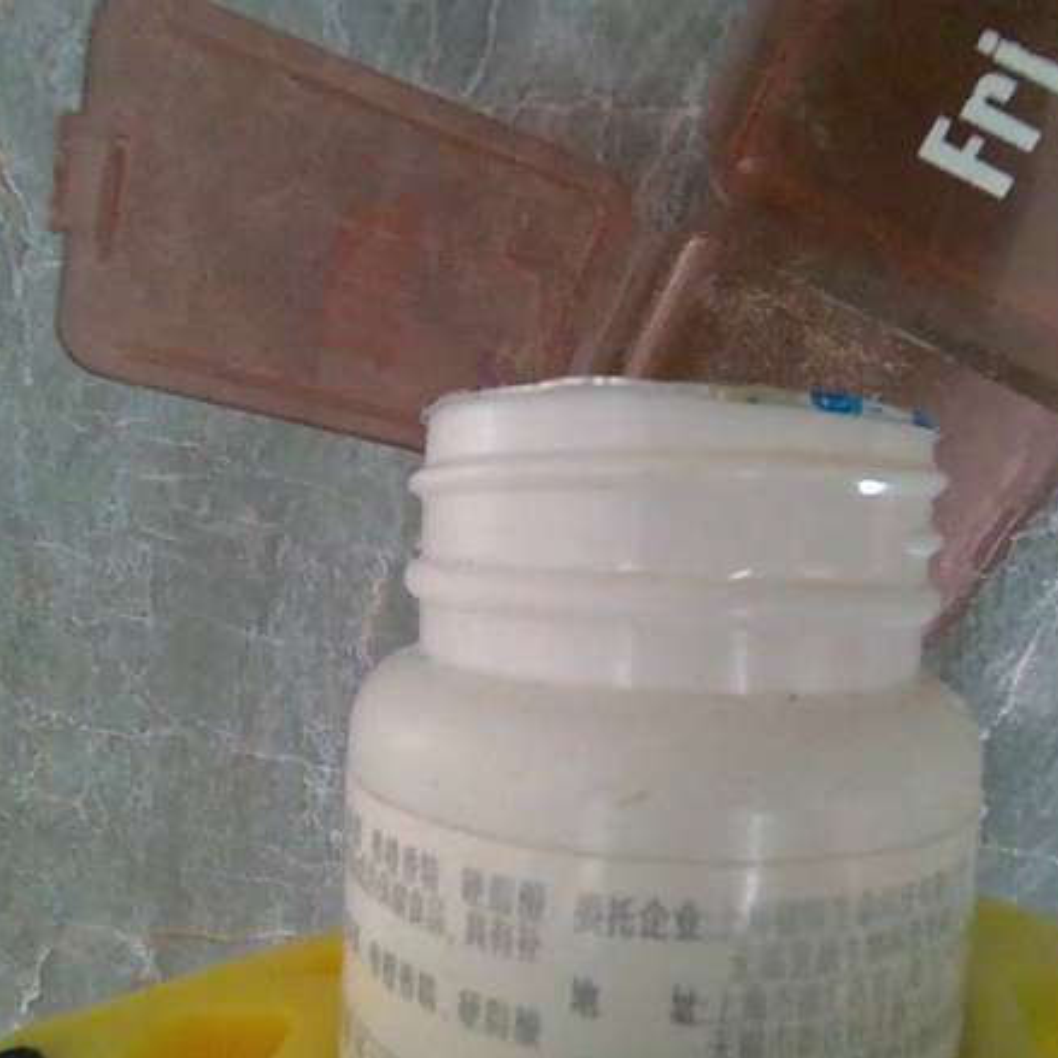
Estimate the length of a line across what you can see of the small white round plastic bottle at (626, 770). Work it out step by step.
Actual span ≈ 4.5 cm
Opposite edges: (348, 763), (979, 780)
Span in the image = √((979 - 348)² + (780 - 763)²) = 631 px
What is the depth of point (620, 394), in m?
0.061
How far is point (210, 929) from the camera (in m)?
0.161
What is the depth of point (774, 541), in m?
0.061
